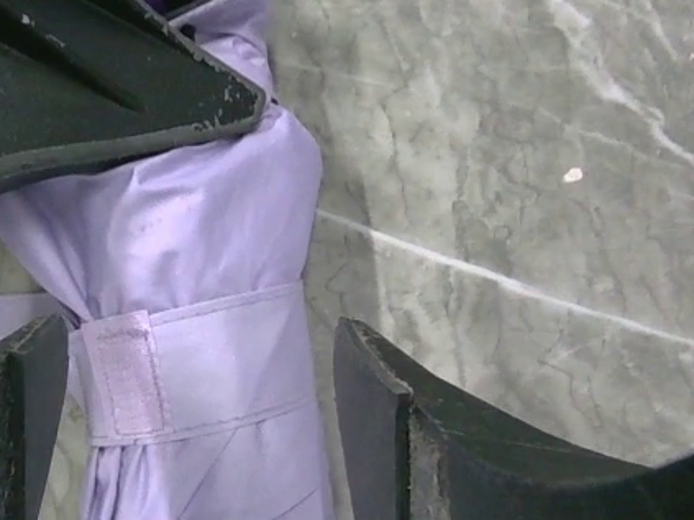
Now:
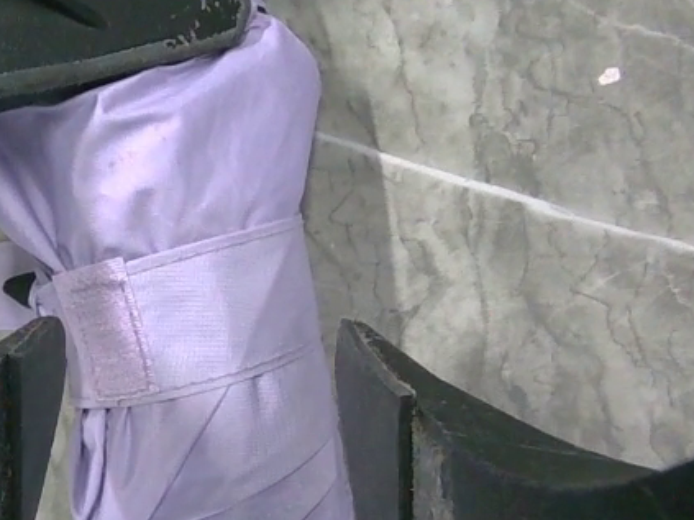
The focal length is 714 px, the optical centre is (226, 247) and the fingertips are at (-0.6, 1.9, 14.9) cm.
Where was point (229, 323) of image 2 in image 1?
[238, 373]
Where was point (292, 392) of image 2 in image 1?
[291, 438]
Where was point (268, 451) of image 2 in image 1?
[267, 491]
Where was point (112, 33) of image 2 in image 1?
[149, 116]
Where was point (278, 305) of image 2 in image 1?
[281, 359]
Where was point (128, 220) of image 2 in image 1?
[154, 277]
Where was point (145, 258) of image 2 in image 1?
[166, 312]
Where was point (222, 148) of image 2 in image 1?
[238, 219]
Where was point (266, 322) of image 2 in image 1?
[270, 373]
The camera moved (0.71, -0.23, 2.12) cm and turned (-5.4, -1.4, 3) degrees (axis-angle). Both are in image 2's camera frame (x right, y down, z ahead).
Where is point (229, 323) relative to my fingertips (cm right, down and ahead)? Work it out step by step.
In image 1: (238, 373)
Lens distortion: small
With the camera's turn undone = (238, 373) rotated by (5.4, 1.4, -3) degrees = (260, 303)
Shift in x = 260 - 229 = 31 px
Pixels from centre = 260 - 226 = 34 px
Depth = (focal length * move right - pixels from centre * move ahead) / shift = (714 * 0.71 - 34 * 2.12) / 31 = (506.94 - 72.08) / 31 = 434.86 / 31 = 14.0 cm
Right of the camera = (x - centre x) * depth / focal length = (229 - 226) * 14.0 / 714 = 0.1 cm
Down from the camera = (y - centre y) * depth / focal length = (323 - 247) * 14.0 / 714 = 1.5 cm
From the fingertips = (right, down, depth) - fingertips = (0.1, 1.5, 14.0) - (-0.6, 1.9, 14.9) = (0.7, -0.4, -0.9) cm
Would the fingertips close on that exact spot? yes
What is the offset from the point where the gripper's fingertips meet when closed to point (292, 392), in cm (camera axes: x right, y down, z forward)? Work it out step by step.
In image 1: (291, 438)
Lens distortion: small
With the camera's turn undone = (291, 438) rotated by (5.4, 1.4, -3) degrees = (315, 364)
Shift in y = 364 - 392 = -28 px
Pixels from centre = 364 - 247 = 117 px
Depth = (focal length * move down - pixels from centre * move ahead) / shift = (714 * (-0.23) - 117 * 2.12) / (-28) = (-164.22 - 248.04) / (-28) = -412.26 / (-28) = 14.7 cm
Right of the camera = (x - centre x) * depth / focal length = (292 - 226) * 14.7 / 714 = 1.4 cm
Down from the camera = (y - centre y) * depth / focal length = (392 - 247) * 14.7 / 714 = 3.0 cm
From the fingertips = (right, down, depth) - fingertips = (1.4, 3.0, 14.7) - (-0.6, 1.9, 14.9) = (2.0, 1.1, -0.2) cm
Would the fingertips close on that exact spot? yes
